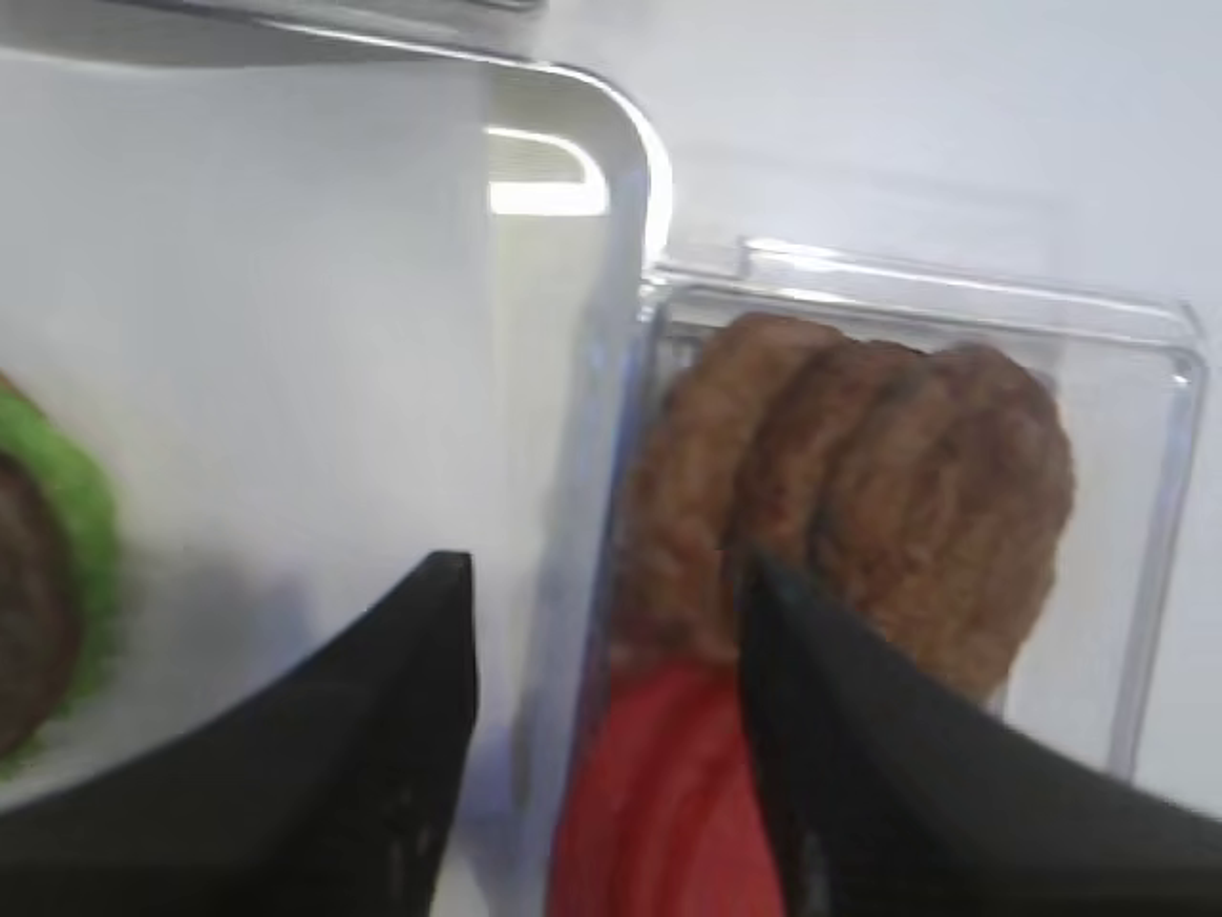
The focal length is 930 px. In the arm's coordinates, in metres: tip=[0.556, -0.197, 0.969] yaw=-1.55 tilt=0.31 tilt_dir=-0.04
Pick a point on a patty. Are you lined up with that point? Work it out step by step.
Patty: pixel (684, 472)
Going straight down, the gripper lands at: (603, 545)
Offset right in the image ≈ 0.017 m
Offset up in the image ≈ 0.019 m
Image right, in the arm's axes = (cos(yaw), sin(yaw)) = (cos(-1.55), sin(-1.55)) = (0.021, -1.000)
Image up, in the arm's axes = (-sin(yaw), cos(yaw)) = (1.000, 0.021)
Move = offset right * image right + offset up * image up = 0.017 * (0.021, -1.000) + 0.019 * (1.000, 0.021) = (0.019, -0.017) m
Target = tip + move = (0.556, -0.197) + (0.019, -0.017) = (0.575, -0.214) m
Distance to move = sqrt(0.019^2 + (-0.017)^2) = 0.025 m
Lined up (within 0.02 m)? 0.025 >= 0.02, so no
